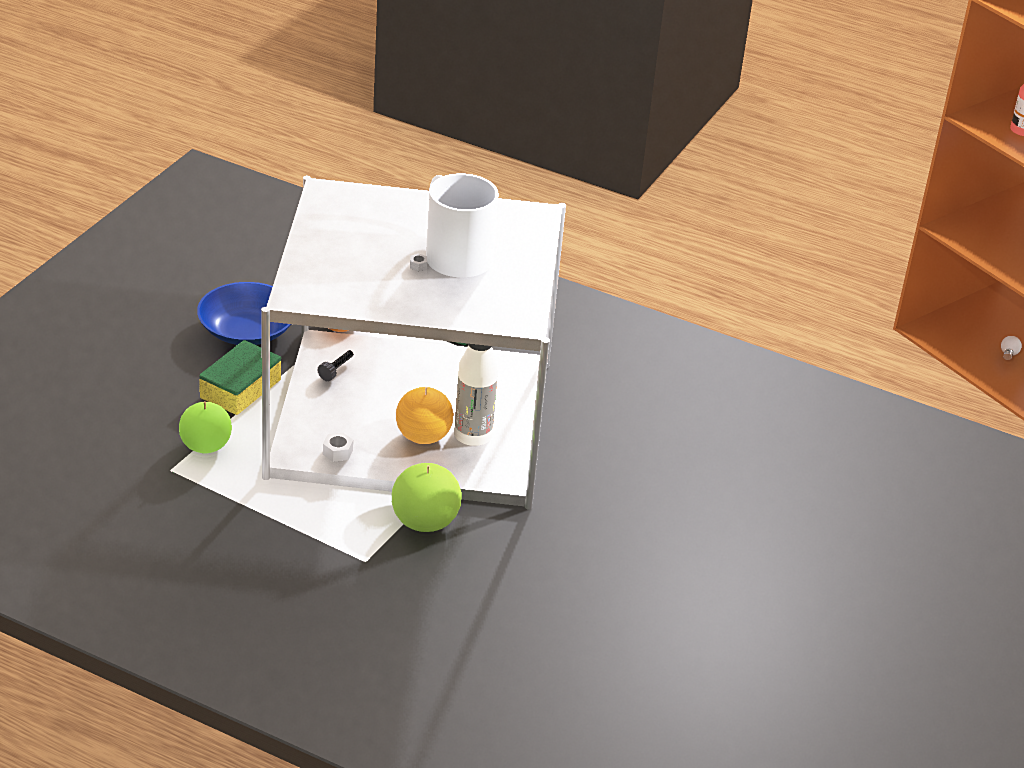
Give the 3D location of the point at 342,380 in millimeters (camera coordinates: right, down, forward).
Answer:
(-212, -4, 2570)

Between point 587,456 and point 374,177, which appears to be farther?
point 374,177

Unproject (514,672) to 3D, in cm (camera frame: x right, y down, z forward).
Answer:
(0.3, 31.1, 221.7)

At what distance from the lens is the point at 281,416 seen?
2506 millimetres

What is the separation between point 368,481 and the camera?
7.970ft

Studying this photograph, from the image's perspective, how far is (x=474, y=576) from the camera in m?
2.33

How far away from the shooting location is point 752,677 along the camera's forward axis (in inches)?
88.06

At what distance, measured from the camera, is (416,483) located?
2342 mm

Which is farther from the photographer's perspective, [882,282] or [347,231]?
[882,282]

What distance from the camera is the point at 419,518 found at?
2342 millimetres

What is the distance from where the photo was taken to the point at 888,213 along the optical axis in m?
4.39

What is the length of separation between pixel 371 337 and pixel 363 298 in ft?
1.08

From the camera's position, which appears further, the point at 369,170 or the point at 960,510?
the point at 369,170

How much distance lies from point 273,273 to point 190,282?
0.367ft

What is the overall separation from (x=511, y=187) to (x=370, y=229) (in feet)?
6.42

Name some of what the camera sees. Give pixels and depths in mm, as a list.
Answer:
- nut (418, 262): 2364 mm
- bottle (476, 395): 2441 mm

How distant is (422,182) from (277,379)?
183.0cm

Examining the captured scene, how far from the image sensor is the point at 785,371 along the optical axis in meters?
2.68
